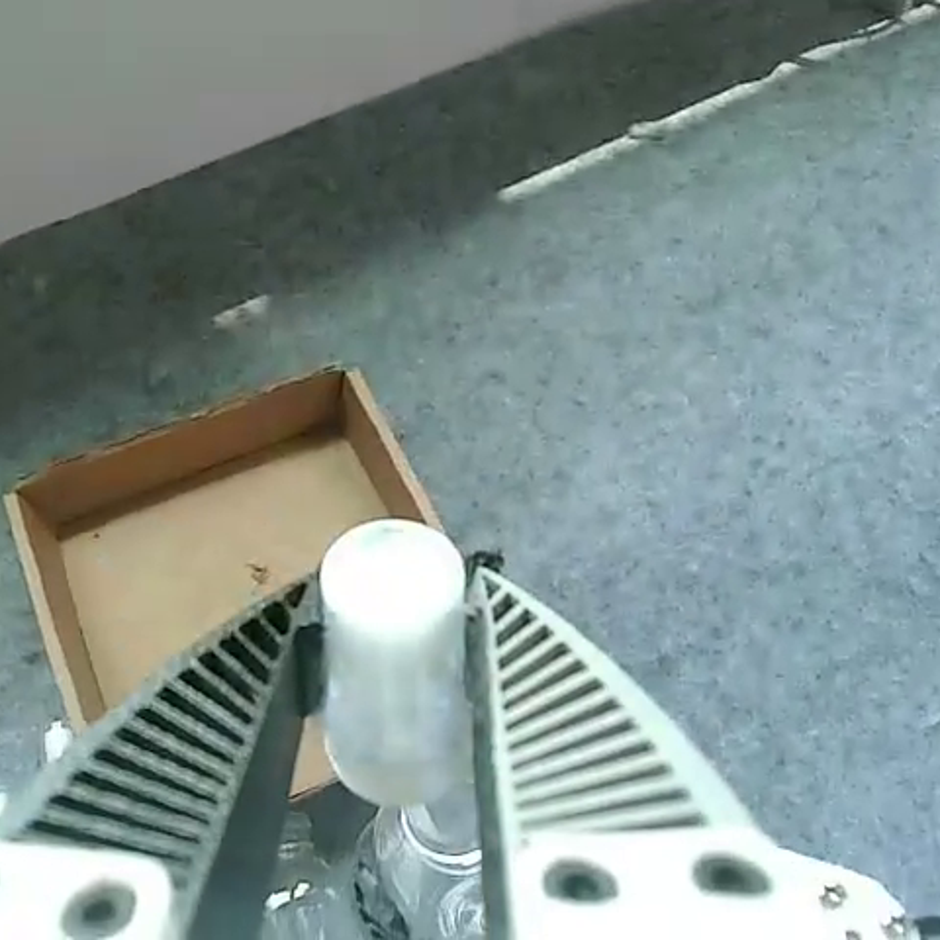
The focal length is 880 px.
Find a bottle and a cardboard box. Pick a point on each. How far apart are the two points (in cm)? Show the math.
Bottle: at (310, 905), depth: about 32.5 cm
Cardboard box: at (149, 537), depth: about 39.2 cm
Gap in the image plane: about 15.0 cm
Depth gap = 39.2 - 32.5 = 6.7 cm
Straight-line distance = sqrt(gap in the image plane^2 + depth gap^2) = sqrt(15.0^2 + 6.7^2) = 16.4 cm
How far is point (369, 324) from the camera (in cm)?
44.6
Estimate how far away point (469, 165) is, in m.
0.494
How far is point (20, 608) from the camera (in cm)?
37.8
